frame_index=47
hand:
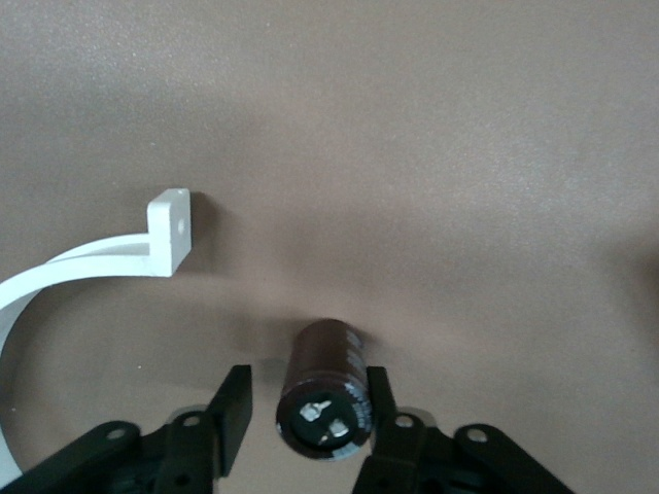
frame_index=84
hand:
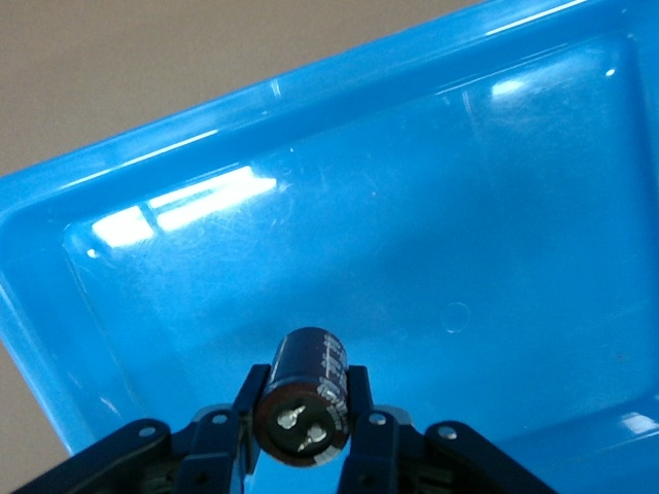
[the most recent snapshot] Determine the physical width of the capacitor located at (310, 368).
2.6 cm
